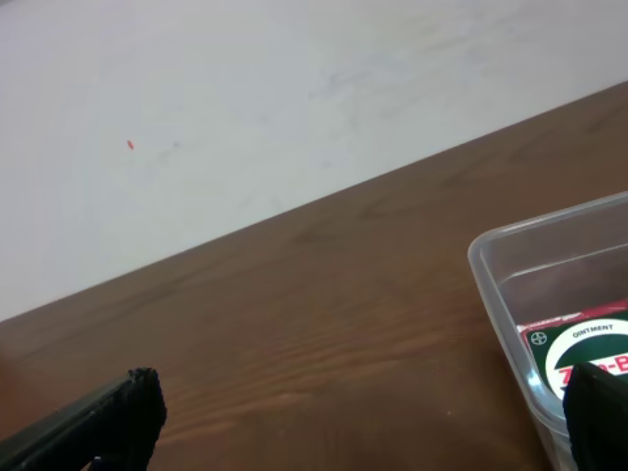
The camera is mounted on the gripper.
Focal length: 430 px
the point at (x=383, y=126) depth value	23 inches
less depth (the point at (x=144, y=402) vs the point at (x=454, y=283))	the point at (x=144, y=402)
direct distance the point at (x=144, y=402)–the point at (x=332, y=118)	21 inches
